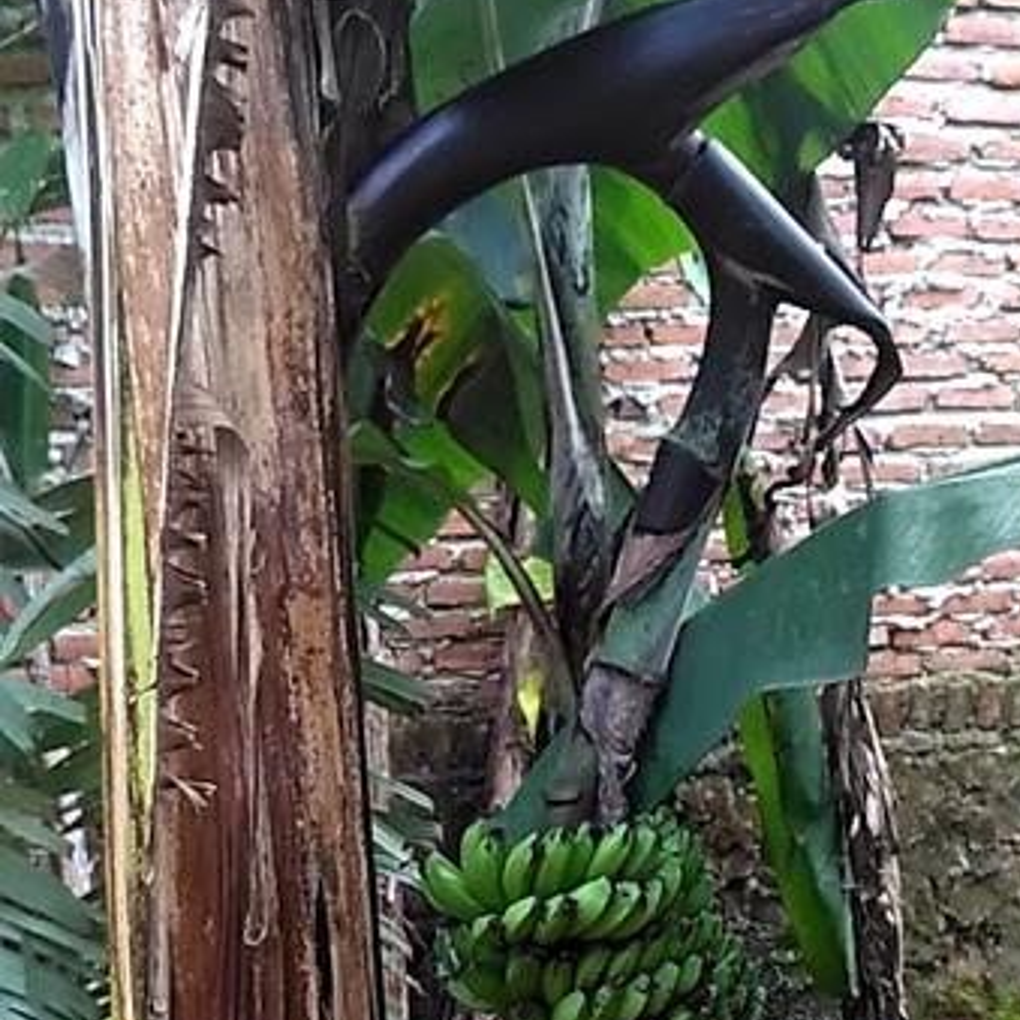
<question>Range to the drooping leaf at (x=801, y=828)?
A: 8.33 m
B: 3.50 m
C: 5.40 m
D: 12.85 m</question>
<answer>B</answer>
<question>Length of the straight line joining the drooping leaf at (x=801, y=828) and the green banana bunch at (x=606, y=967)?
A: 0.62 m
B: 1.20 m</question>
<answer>A</answer>
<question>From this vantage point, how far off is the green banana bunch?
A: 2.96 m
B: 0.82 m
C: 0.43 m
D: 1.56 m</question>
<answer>A</answer>
